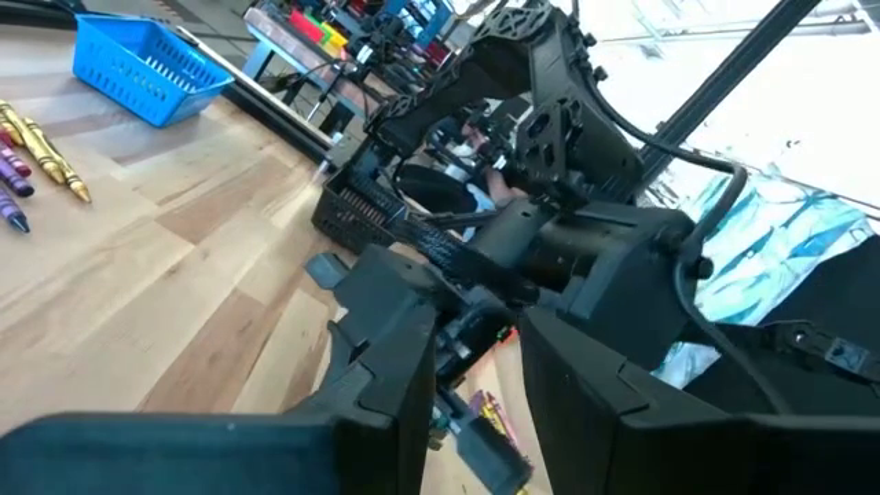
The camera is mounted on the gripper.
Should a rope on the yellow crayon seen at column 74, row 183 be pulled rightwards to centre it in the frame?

Yes.

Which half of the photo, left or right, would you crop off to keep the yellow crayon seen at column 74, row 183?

Right.

